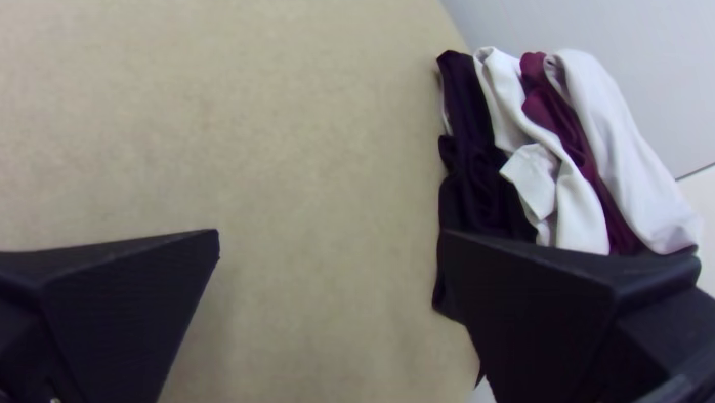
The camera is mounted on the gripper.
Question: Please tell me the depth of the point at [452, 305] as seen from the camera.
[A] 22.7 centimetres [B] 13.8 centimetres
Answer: A

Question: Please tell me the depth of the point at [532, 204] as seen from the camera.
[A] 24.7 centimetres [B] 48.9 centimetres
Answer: A

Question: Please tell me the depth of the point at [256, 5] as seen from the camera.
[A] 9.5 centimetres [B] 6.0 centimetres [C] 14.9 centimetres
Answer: C

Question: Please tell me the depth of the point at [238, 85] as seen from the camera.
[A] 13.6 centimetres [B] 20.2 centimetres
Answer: A

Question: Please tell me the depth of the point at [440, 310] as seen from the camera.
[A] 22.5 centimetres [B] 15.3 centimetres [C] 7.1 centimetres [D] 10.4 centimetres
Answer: A

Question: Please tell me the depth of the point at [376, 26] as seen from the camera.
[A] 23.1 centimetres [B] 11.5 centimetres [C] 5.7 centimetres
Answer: A

